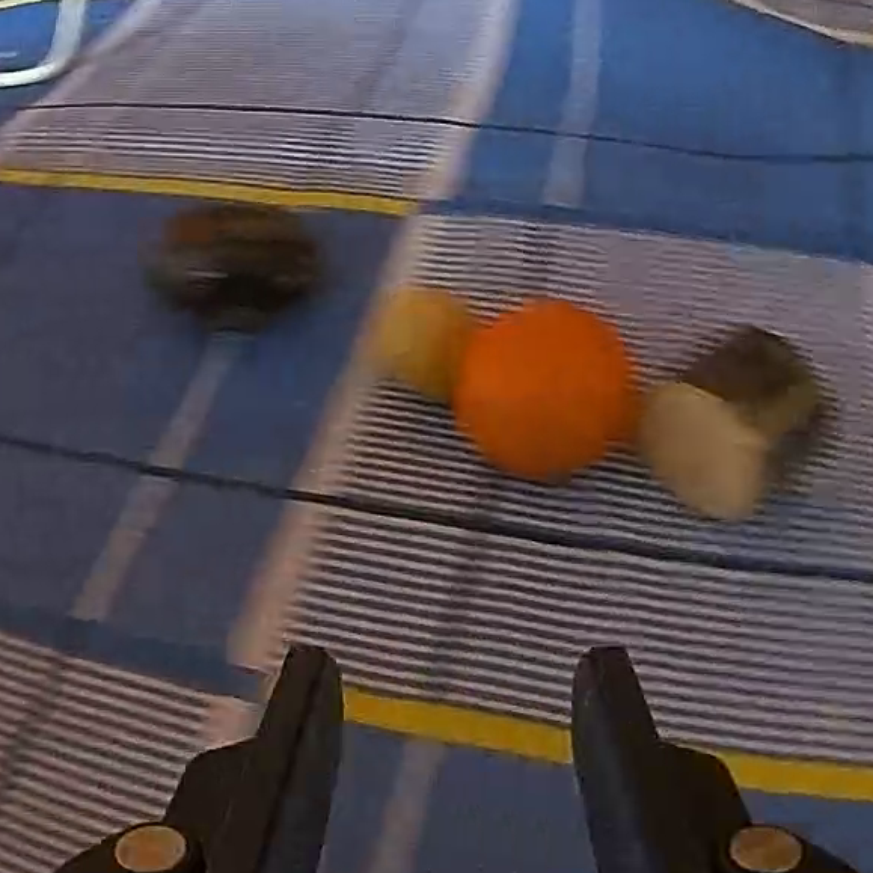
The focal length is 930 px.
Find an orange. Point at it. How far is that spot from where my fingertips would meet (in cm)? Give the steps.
Where the fingertips would meet: pixel (462, 680), depth ≈ 12.9 cm
Orange: pixel (545, 388), depth ≈ 18.8 cm
Ahead = object depth - fingertip depth = 18.8 - 12.9 = 5.9 cm
Right of the fingertips ≈ 1.7 cm
Down from the fingertips ≈ -4.4 cm
Distance = √(ahead² + right² + down²) = √(5.9² + 1.7² + (-4.4)²) = 7.6 cm
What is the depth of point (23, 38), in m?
0.381
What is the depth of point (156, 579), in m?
0.193
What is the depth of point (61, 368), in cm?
23.7
